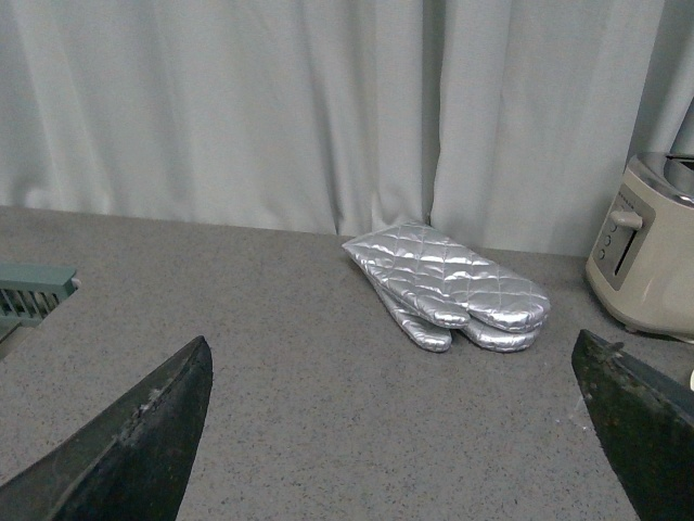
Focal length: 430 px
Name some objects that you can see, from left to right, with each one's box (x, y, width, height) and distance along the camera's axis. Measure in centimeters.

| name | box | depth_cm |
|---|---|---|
| white curtain | [0, 0, 694, 255] | 59.6 |
| green plastic crate | [0, 263, 76, 63] | 59.8 |
| silver quilted oven mitt | [343, 223, 207, 110] | 57.2 |
| silver quilted oven mitt | [368, 277, 84, 76] | 49.8 |
| silver quilted oven mitt | [460, 318, 80, 35] | 50.2 |
| beige toaster | [587, 153, 107, 189] | 49.6 |

